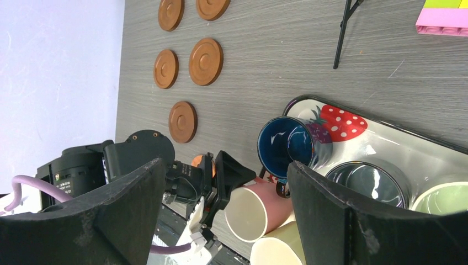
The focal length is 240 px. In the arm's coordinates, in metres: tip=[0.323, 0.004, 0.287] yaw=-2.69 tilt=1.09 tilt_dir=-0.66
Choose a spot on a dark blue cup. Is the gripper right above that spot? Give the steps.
Dark blue cup: pixel (294, 139)
Spot straight below the gripper: (345, 153)
Offset right in the image ≈ -0.078 m
Offset up in the image ≈ 0.022 m
Image right, in the arm's axes = (cos(yaw), sin(yaw)) = (cos(-2.69), sin(-2.69)) = (-0.900, -0.436)
Image up, in the arm's axes = (-sin(yaw), cos(yaw)) = (0.436, -0.900)
Move = offset right × image right + offset up × image up = -0.078 × (-0.900, -0.436) + 0.022 × (0.436, -0.900) = (0.080, 0.014) m
Target = tip + move = (0.323, 0.004) + (0.080, 0.014) = (0.403, 0.018) m
Length of the move = √(0.080² + 0.014²) = 0.081 m
Lined up (within 0.02 m)? 0.081 ≥ 0.02, so no
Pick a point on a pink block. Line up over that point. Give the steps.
Pink block: pixel (441, 21)
Spot straight below the gripper: (345, 153)
Offset right in the image ≈ 0.112 m
Offset up in the image ≈ 0.151 m
Image right, in the arm's axes = (cos(yaw), sin(yaw)) = (cos(-2.69), sin(-2.69)) = (-0.900, -0.436)
Image up, in the arm's axes = (-sin(yaw), cos(yaw)) = (0.436, -0.900)
Move = offset right × image right + offset up × image up = 0.112 × (-0.900, -0.436) + 0.151 × (0.436, -0.900) = (-0.035, -0.185) m
Target = tip + move = (0.323, 0.004) + (-0.035, -0.185) = (0.288, -0.181) m
Length of the move = √((-0.035)² + (-0.185)²) = 0.188 m
Already lined up (within 0.02 m)? 0.188 ≥ 0.02, so no
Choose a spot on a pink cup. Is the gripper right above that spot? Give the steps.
Pink cup: pixel (257, 211)
Spot straight below the gripper: (345, 153)
Offset right in the image ≈ -0.109 m
Offset up in the image ≈ -0.089 m
Image right, in the arm's axes = (cos(yaw), sin(yaw)) = (cos(-2.69), sin(-2.69)) = (-0.900, -0.436)
Image up, in the arm's axes = (-sin(yaw), cos(yaw)) = (0.436, -0.900)
Move = offset right × image right + offset up × image up = -0.109 × (-0.900, -0.436) + (-0.089) × (0.436, -0.900) = (0.059, 0.128) m
Target = tip + move = (0.323, 0.004) + (0.059, 0.128) = (0.382, 0.132) m
Length of the move = √(0.059² + 0.128²) = 0.141 m
Lined up (within 0.02 m)? 0.141 ≥ 0.02, so no
